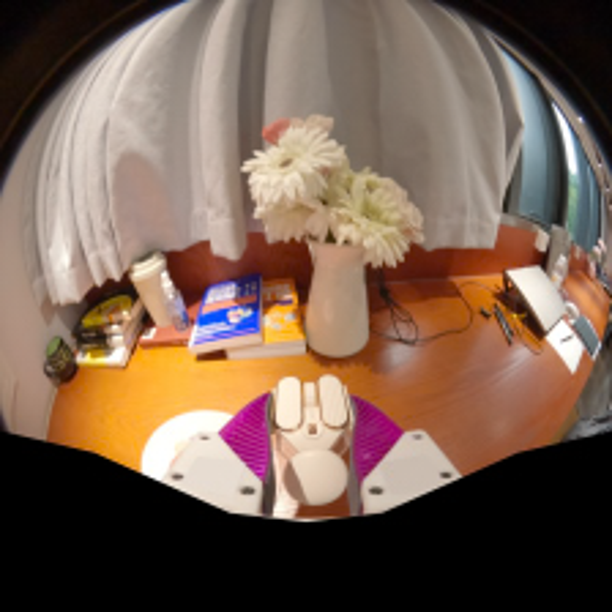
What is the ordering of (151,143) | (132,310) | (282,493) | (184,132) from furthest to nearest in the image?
1. (132,310)
2. (184,132)
3. (151,143)
4. (282,493)

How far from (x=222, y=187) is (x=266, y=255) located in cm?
25.7

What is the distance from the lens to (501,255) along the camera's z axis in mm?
636

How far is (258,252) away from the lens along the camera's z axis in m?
0.545

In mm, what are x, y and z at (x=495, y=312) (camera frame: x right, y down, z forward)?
(521, 21, 501)

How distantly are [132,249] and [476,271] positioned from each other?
968 millimetres

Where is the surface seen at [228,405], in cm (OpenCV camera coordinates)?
(-12.9, 16.5, 35.4)

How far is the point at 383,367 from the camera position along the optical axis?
41.0 centimetres

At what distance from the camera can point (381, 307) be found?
1.801ft

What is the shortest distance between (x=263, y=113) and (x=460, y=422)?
0.605 metres

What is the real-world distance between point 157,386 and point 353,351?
386mm

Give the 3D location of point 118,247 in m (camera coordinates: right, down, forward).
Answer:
(-0.348, -0.107, 0.328)

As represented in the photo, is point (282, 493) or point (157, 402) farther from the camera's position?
point (157, 402)

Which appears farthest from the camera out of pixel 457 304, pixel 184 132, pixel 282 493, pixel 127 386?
pixel 457 304

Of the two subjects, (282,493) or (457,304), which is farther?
(457,304)

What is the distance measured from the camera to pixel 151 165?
29.5cm

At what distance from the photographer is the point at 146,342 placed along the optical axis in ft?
1.460

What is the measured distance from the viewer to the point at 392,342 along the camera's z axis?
0.459 m

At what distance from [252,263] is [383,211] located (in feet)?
1.220

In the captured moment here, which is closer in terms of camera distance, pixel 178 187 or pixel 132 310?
pixel 178 187

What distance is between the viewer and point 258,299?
0.488 m

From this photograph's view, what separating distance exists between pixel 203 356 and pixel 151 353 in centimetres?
13.8

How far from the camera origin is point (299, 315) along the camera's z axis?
474 mm
